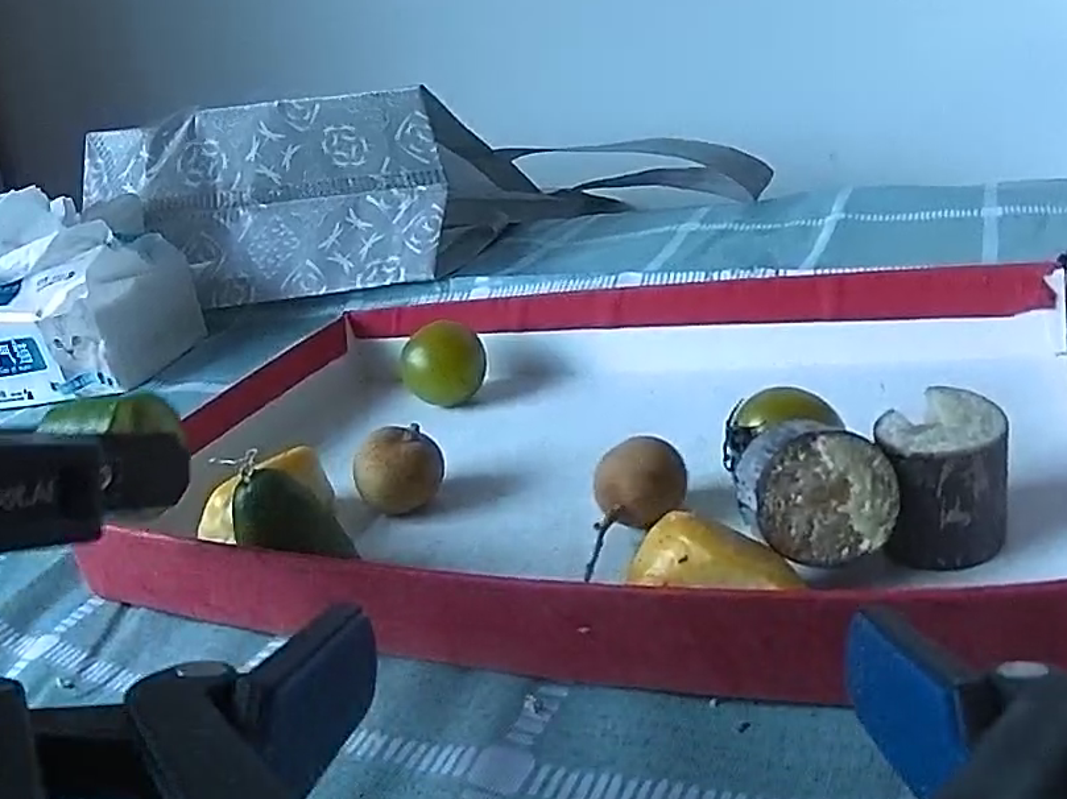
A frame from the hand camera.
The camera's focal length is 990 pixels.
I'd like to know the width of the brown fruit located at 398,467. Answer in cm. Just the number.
3.0
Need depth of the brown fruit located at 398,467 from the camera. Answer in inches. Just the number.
12.2
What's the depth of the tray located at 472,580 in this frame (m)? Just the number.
0.218
